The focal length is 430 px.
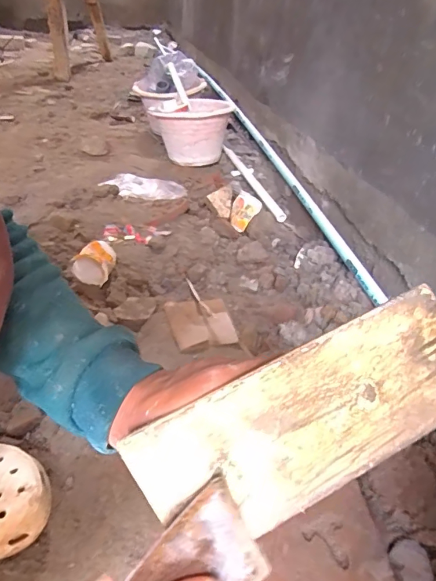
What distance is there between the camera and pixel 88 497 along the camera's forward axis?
51.0 cm

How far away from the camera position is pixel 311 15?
3.268 ft

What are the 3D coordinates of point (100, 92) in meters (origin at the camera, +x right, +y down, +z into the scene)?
(-0.567, -0.954, 1.946)

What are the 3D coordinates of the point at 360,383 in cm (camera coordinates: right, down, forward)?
(7.4, 4.7, 23.2)

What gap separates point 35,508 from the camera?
0.45 m

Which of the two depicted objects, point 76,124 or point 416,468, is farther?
point 76,124

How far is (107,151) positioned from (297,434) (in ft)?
4.08

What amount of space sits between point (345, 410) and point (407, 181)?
0.51 meters

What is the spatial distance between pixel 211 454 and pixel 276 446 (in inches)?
1.36

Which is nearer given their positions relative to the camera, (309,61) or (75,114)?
(309,61)

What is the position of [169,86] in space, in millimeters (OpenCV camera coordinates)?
(-164, -685, 1354)

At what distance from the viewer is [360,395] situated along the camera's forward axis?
233mm

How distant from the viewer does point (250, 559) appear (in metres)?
0.24

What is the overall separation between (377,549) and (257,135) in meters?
1.18

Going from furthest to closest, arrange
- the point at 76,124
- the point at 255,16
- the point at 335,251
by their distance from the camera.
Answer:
1. the point at 76,124
2. the point at 255,16
3. the point at 335,251

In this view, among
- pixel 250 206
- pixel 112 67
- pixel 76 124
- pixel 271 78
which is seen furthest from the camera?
pixel 112 67

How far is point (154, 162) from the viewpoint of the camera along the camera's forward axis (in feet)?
4.23

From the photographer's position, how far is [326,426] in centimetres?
23.5

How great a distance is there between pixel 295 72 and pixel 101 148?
634 mm

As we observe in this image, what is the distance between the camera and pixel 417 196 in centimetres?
62.3

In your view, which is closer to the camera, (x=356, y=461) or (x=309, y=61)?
(x=356, y=461)

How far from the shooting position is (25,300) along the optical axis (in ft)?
0.97

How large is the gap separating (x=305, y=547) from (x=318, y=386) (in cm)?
28.7
